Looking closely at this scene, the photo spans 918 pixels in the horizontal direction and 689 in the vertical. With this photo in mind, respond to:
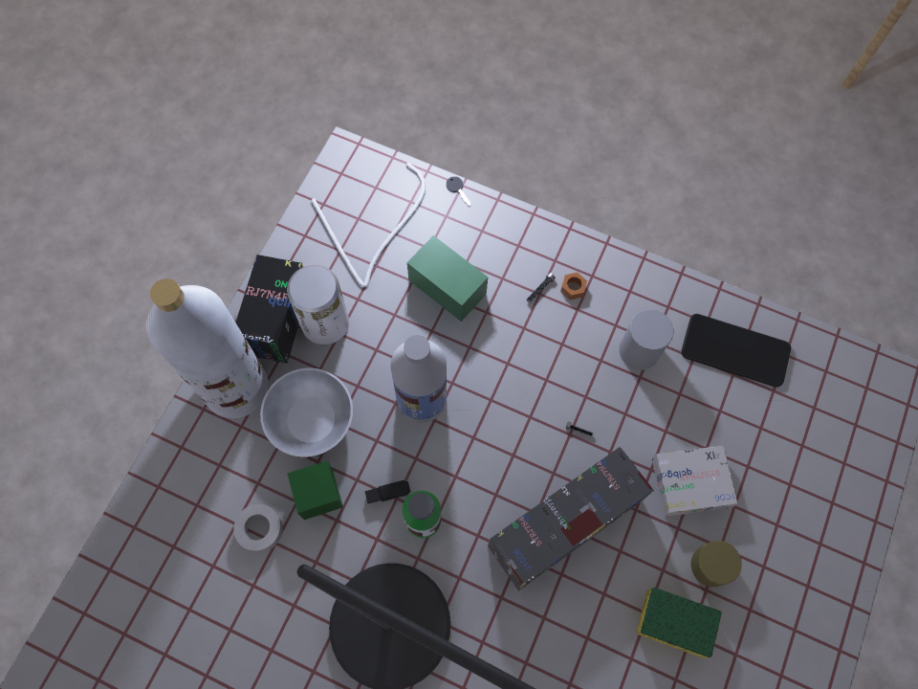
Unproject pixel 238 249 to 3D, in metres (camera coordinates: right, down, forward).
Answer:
(-0.563, -0.243, 2.194)

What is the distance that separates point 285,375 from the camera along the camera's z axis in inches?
44.27

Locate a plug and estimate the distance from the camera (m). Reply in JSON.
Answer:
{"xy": [388, 492], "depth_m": 1.094}

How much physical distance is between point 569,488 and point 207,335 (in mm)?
463

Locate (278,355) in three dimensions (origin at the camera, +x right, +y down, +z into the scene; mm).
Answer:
(-241, 15, 1148)

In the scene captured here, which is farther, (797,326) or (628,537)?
(797,326)

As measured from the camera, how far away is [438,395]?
1.066 meters

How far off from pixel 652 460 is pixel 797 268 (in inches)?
50.19

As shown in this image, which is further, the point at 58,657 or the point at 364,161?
the point at 364,161

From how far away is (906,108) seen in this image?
2.373 metres

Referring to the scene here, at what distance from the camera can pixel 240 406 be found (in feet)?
3.633

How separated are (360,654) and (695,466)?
1.565 ft

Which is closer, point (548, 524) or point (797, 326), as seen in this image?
point (548, 524)

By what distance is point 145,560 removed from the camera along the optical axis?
1078 millimetres

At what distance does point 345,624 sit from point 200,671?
0.599 ft

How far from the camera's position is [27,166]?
7.459ft

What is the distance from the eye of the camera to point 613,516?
3.401 ft

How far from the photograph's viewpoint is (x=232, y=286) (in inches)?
84.93
